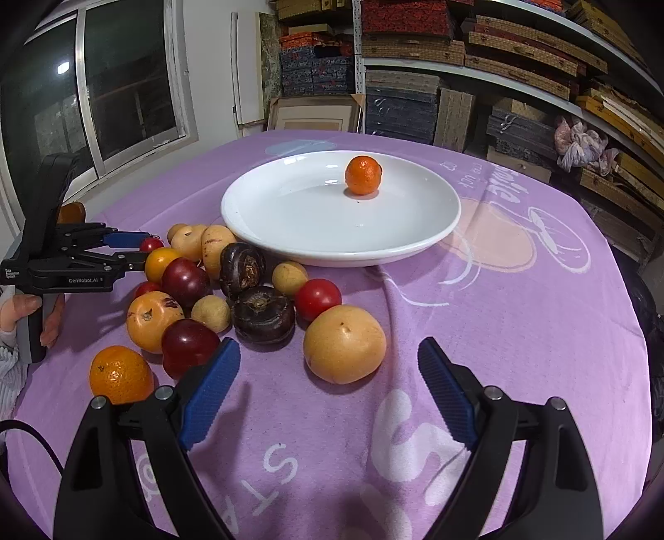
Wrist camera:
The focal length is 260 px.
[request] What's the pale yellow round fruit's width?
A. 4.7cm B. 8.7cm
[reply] A
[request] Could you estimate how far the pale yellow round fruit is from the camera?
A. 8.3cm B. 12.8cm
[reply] B
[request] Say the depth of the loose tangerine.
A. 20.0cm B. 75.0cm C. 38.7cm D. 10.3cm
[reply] D
